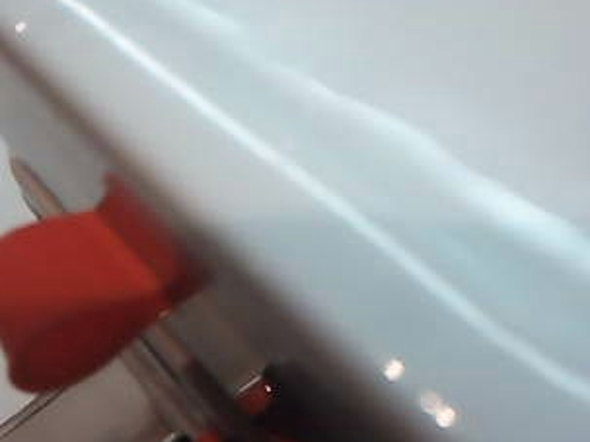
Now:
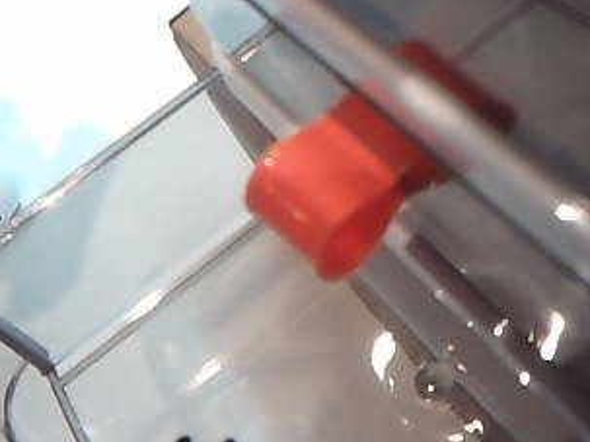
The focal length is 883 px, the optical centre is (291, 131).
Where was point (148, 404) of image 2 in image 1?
out of view
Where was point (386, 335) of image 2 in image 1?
out of view
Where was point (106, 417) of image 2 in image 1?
out of view
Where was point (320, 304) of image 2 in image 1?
out of view
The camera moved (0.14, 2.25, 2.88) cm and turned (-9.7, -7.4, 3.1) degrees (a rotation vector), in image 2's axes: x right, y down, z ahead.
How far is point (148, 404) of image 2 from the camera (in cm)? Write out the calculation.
In image 1: out of view, so can't triangulate
Depth by eye ≈ 29.1 cm
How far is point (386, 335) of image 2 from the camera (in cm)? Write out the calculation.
In image 1: out of view, so can't triangulate
Depth by eye ≈ 27.7 cm
